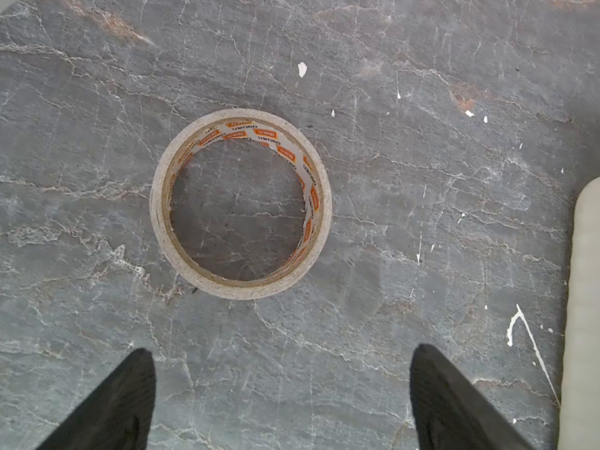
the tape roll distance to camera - 0.19 m.
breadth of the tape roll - 0.09 m.
